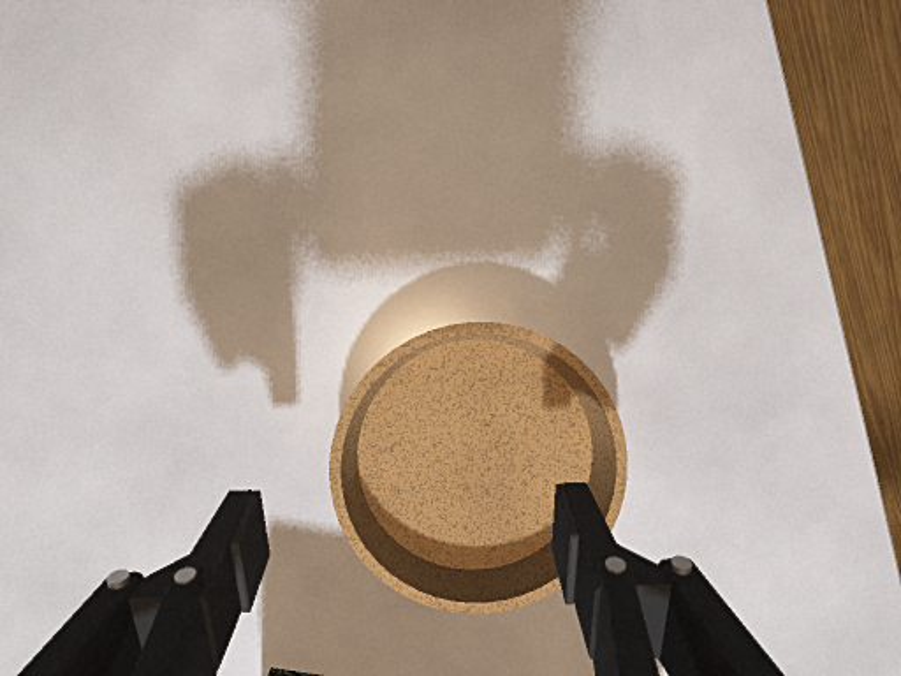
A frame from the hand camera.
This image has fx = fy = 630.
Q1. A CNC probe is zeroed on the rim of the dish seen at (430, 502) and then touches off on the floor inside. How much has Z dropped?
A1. 1.6 cm.

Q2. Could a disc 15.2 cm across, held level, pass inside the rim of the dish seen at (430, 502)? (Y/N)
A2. N.

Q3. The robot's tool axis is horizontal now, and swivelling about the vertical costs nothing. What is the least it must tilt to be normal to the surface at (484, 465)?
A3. 90°.

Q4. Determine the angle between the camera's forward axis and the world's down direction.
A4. 6°.

